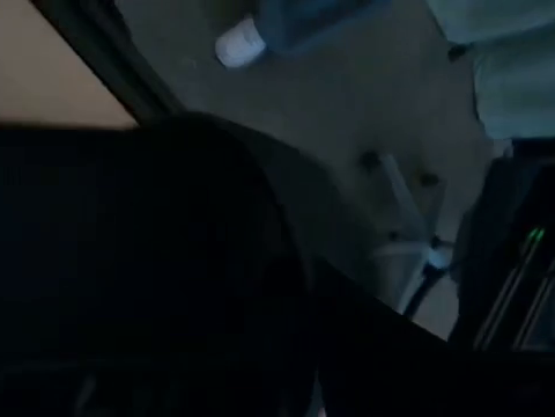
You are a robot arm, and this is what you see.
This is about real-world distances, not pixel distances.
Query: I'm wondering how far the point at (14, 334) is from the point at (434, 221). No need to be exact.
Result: Best guess: 164 cm.
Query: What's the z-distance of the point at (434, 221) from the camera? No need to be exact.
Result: It's 159 cm away.
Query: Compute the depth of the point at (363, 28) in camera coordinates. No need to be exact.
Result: Somewhere near 138 cm.
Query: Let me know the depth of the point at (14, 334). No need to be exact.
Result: Roughly 13 cm from the viewpoint.
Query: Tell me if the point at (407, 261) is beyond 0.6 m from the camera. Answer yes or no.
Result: yes
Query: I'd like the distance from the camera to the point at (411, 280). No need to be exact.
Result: Roughly 144 cm.
